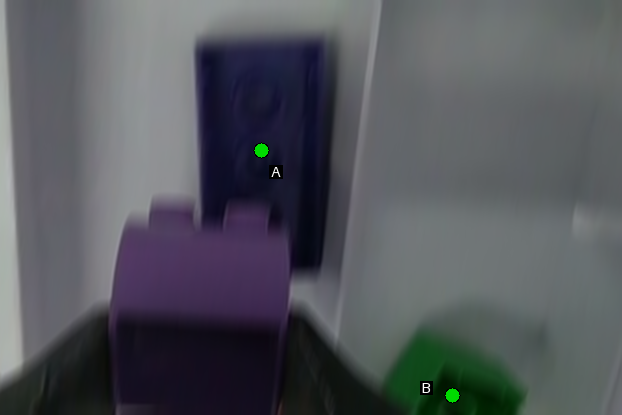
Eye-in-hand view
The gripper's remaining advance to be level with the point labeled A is 5.2 centimeters.
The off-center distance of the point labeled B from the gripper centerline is 7.3 centimeters to the right.
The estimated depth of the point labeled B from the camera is 21.4 centimeters.
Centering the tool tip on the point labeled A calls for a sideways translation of 1.5 centimeters to the right.
